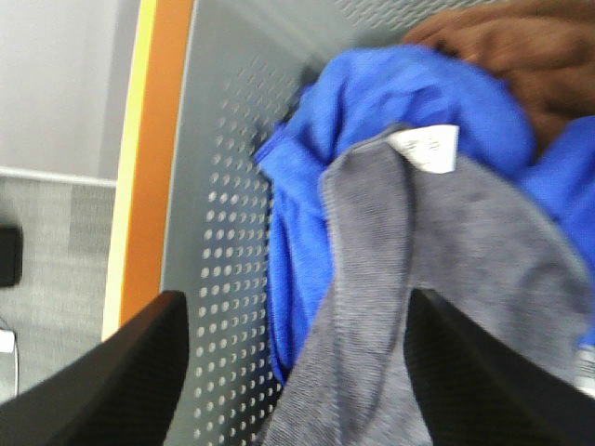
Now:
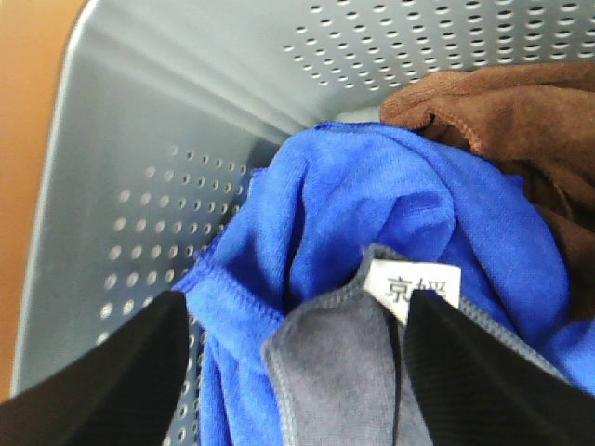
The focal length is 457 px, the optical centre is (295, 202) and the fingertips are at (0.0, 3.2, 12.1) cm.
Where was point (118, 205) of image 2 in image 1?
[222, 90]
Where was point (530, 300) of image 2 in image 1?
[504, 156]
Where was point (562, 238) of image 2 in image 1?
[532, 120]
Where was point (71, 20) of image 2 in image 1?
out of view
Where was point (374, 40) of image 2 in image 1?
out of view
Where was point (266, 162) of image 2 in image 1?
[313, 83]
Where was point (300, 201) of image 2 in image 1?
[342, 99]
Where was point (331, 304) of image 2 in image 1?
[365, 148]
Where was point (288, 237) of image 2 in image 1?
[335, 123]
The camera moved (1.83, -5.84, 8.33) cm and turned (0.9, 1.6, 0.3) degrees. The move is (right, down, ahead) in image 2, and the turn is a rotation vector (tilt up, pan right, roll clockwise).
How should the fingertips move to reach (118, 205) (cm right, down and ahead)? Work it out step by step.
Match in image 1: (222, 90)
Lens distortion: small
Without the rotation = (222, 90) rotated by (-0.9, -1.6, -0.3) degrees = (209, 97)
Disparity in y = 97 - 205 = -108 px
Pixels from centre = 97 - 202 = -105 px
Depth = (focal length · move down - pixels from centre · move ahead) / disparity = (457 · (-5.84) - (-105) · 8.33) / (-108) = (-2668.88 - (-874.65)) / (-108) = -1794.23 / (-108) = 16.6 cm
Right of the camera = (x - centre x) · depth / focal length = (118 - 295) · 16.6 / 457 = -6.4 cm
Down from the camera = (y - centre y) · depth / focal length = (205 - 202) · 16.6 / 457 = 0.1 cm
Offset = (right, down, depth) - fingertips = (-6.4, 0.1, 16.6) - (0.0, 3.2, 12.1) = (-6.4, -3.1, 4.5) cm
Between the fingers? no
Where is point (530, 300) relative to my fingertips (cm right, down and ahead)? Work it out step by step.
Match in image 1: (504, 156)
Lens distortion: small
Without the rotation = (504, 156) rotated by (-0.9, -1.6, -0.3) degrees = (488, 163)
Disparity in y = 163 - 300 = -137 px
Pixels from centre = 163 - 202 = -39 px
Depth = (focal length · move down - pixels from centre · move ahead) / disparity = (457 · (-5.84) - (-39) · 8.33) / (-137) = (-2668.88 - (-324.87)) / (-137) = -2344.01 / (-137) = 17.1 cm
Right of the camera = (x - centre x) · depth / focal length = (530 - 295) · 17.1 / 457 = 8.8 cm
Down from the camera = (y - centre y) · depth / focal length = (300 - 202) · 17.1 / 457 = 3.7 cm
Offset = (right, down, depth) - fingertips = (8.8, 3.7, 17.1) - (0.0, 3.2, 12.1) = (8.8, 0.5, 5.0) cm
Between the fingers? no
